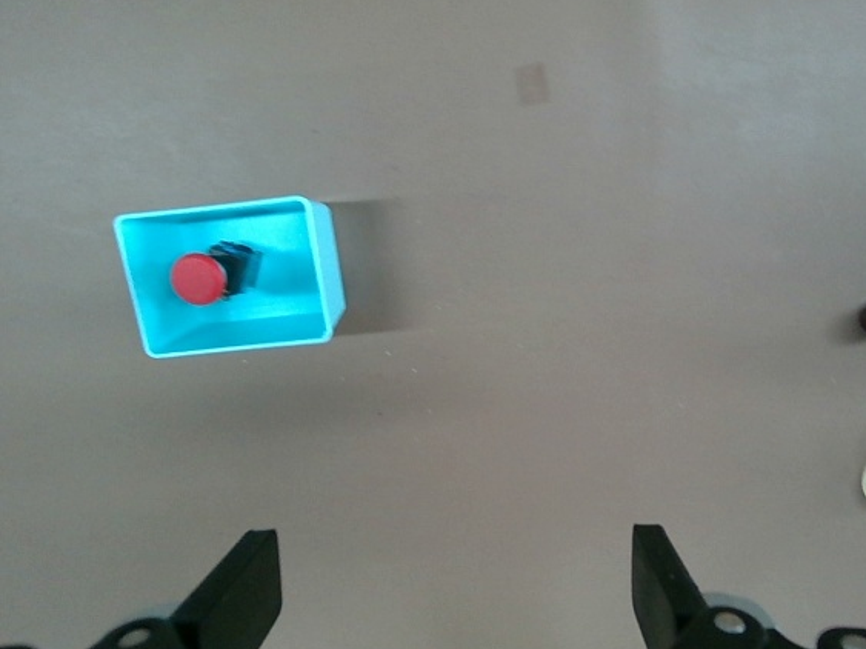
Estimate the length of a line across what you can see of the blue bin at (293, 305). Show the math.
Physical span ≈ 15.0 cm
Edges: (130, 288), (338, 266)
Apparent span = √((338 - 130)² + (288 - 266)²) = 209 px
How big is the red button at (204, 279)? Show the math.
Physical span ≈ 3.9 cm
Edges: (171, 279), (226, 279)
Apparent span = 226 - 171 = 55 px
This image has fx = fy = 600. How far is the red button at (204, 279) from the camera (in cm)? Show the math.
Distance from the camera = focal length × physical span / apparent span = 600 × 3.9 / 55 = 42.5 cm
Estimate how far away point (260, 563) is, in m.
0.138
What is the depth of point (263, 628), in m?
0.138
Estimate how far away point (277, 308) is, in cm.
51.0
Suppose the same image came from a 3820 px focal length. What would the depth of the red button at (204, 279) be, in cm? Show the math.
Distance from the camera = focal length × physical span / apparent span = 3820 × 3.9 / 55 = 270.9 cm
